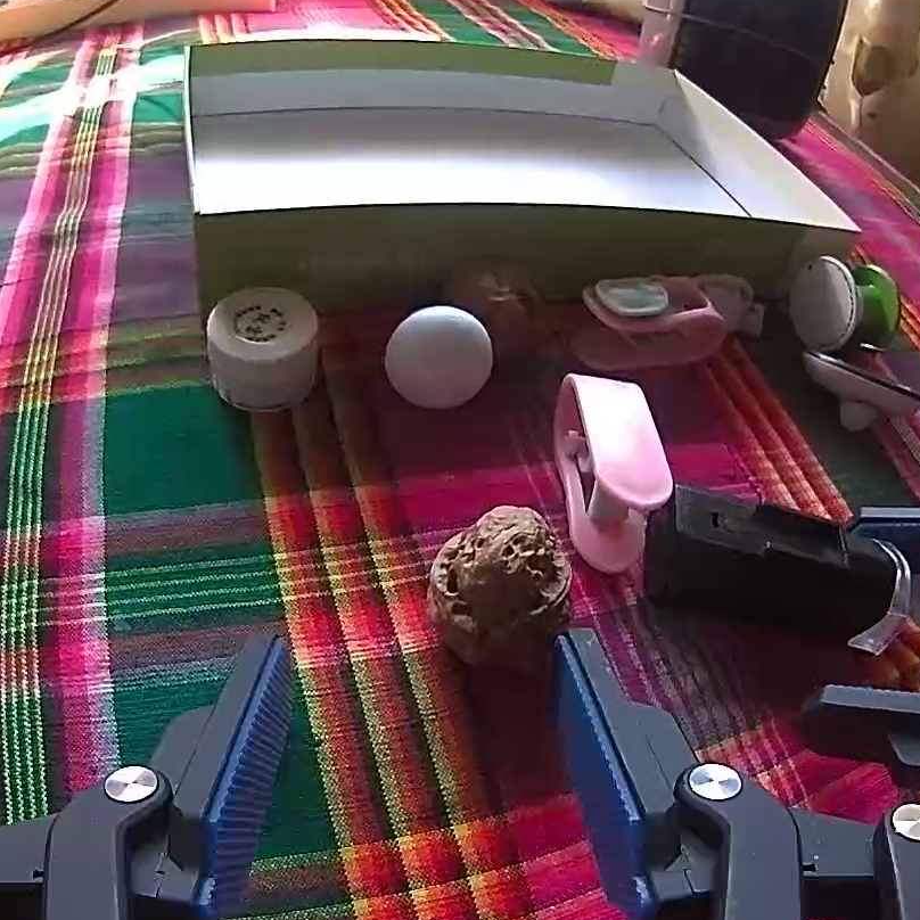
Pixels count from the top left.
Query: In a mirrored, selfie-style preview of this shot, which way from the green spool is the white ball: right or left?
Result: Right.
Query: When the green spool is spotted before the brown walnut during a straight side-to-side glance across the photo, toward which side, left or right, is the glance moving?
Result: Left.
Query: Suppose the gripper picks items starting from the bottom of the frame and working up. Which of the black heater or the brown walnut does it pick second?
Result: The black heater.
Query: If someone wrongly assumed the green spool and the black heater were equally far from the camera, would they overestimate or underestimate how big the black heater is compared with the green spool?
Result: Underestimate.
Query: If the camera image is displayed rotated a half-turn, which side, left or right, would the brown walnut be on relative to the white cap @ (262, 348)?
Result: Left.
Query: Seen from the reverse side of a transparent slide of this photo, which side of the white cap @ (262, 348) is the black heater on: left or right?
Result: Left.
